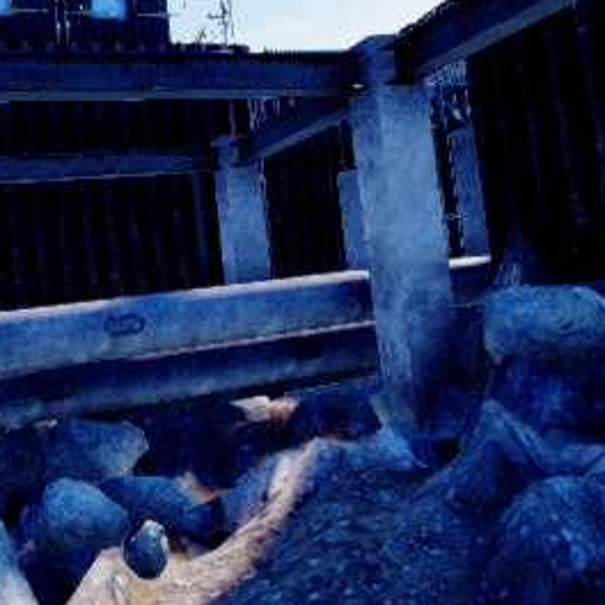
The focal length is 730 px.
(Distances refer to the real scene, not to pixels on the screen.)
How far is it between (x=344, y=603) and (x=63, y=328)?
495 cm

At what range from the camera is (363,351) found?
10269 mm

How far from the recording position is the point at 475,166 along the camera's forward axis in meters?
14.0

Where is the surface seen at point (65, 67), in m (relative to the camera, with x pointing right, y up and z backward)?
(-2.18, 2.17, -6.38)

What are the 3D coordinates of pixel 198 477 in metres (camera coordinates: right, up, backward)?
(-1.35, -2.14, -9.57)

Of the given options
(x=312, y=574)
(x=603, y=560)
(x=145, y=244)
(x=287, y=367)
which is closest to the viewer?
(x=603, y=560)

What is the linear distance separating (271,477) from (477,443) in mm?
2996

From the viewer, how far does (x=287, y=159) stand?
72.0 ft

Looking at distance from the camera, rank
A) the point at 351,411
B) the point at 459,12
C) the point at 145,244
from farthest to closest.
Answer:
the point at 145,244 > the point at 351,411 > the point at 459,12

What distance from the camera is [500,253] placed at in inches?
387

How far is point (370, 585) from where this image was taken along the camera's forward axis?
172 inches

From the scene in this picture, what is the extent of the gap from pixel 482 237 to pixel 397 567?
10.4 meters

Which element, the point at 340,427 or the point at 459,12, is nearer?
the point at 459,12

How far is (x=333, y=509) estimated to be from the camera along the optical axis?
5670 mm

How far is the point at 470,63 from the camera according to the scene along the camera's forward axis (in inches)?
382

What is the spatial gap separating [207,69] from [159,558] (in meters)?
4.44

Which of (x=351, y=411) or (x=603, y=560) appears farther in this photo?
(x=351, y=411)

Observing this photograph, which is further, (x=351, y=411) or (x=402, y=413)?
(x=351, y=411)

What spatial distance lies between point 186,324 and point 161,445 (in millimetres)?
3107

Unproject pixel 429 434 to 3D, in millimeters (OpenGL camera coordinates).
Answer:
(1190, -1198, -7294)

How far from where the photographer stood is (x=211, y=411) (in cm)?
1091

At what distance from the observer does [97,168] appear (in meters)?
11.4

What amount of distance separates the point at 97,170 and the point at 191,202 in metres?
5.21
